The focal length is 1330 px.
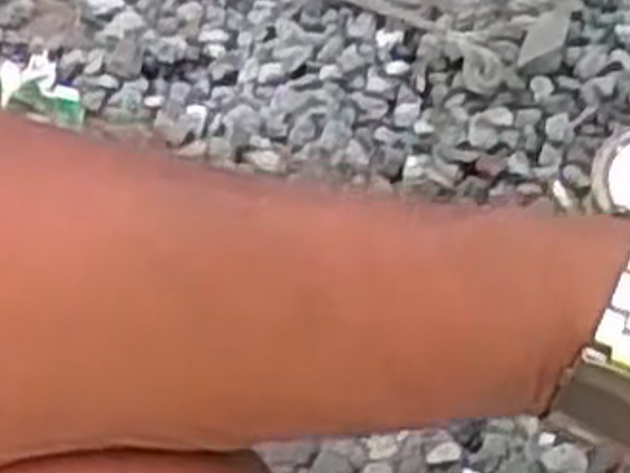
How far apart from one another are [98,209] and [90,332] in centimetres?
2.6

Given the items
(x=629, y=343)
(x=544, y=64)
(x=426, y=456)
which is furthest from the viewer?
(x=544, y=64)

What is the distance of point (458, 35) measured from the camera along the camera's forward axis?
105.3 centimetres

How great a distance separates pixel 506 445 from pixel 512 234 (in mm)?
565

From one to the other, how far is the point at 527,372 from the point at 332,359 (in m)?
0.04

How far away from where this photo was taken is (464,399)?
29.9 centimetres

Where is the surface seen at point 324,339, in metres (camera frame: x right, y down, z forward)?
(0.002, 0.023, 0.291)

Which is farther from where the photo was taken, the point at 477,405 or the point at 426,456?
the point at 426,456

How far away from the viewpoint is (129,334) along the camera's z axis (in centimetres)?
28.6

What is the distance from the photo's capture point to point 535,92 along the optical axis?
1071 mm

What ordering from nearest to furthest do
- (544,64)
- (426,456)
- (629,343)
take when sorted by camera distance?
(629,343) → (426,456) → (544,64)

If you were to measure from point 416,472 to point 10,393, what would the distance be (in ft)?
1.84

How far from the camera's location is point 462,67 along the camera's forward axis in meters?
1.05

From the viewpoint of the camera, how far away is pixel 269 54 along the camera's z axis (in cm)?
112.1

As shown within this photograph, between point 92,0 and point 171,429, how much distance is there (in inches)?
37.25

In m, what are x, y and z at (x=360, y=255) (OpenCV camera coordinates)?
(0.010, 0.004, 0.289)

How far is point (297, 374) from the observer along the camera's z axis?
0.29 m

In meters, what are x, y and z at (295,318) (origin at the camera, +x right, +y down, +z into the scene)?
(-0.004, 0.018, 0.289)

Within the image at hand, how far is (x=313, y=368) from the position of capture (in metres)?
0.29

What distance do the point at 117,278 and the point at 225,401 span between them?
36 mm

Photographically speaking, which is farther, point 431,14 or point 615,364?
point 431,14

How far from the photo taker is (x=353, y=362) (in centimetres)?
29.3

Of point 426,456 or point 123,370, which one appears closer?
point 123,370
